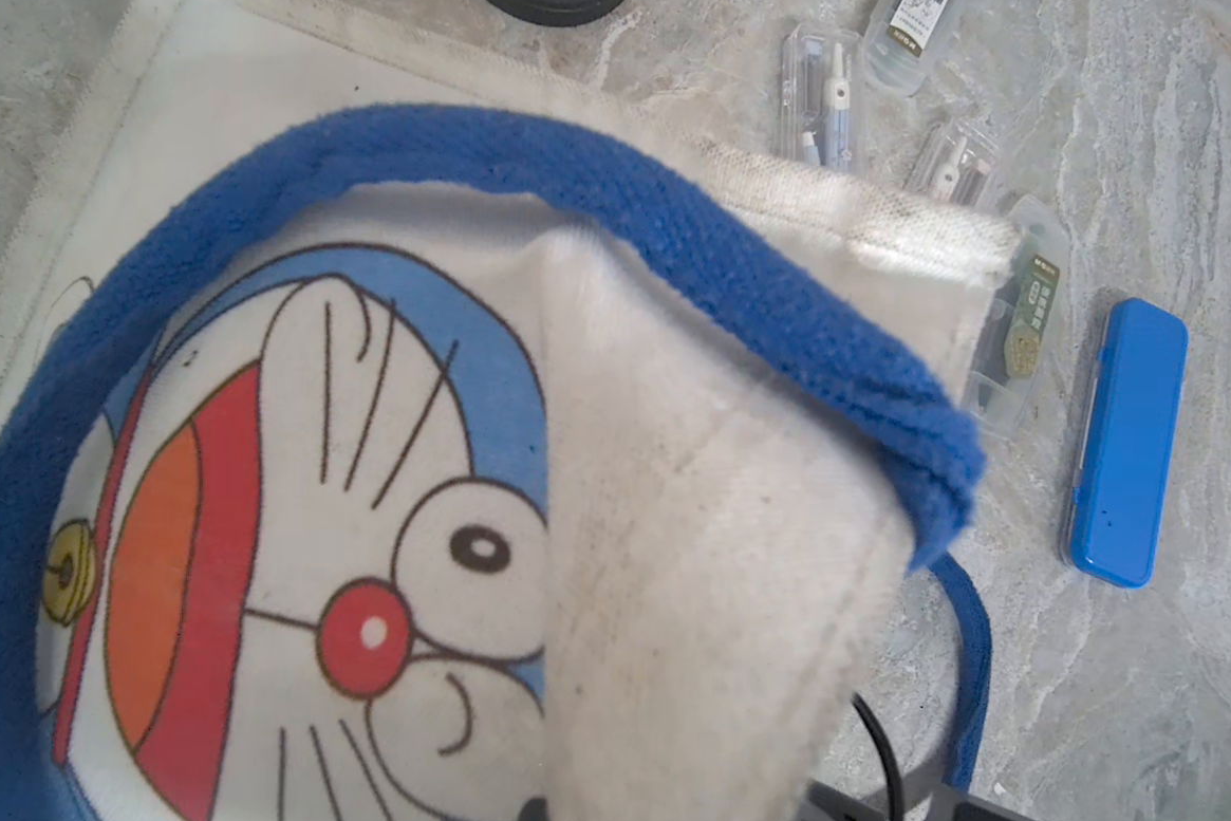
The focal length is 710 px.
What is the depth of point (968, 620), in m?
0.39
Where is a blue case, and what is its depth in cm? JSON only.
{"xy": [1126, 453], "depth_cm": 41.0}
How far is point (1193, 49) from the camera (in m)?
0.48
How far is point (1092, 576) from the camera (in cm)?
40.6
